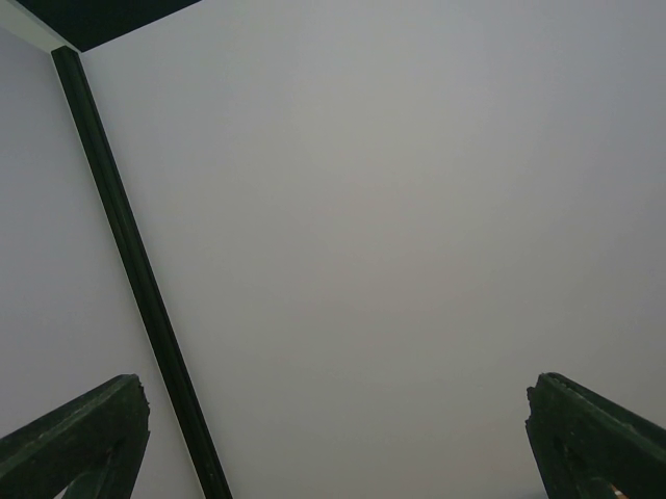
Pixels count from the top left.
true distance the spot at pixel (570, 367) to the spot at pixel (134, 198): 740 millimeters
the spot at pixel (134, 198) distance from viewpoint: 659 millimeters
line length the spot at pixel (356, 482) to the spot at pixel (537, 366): 347 millimeters
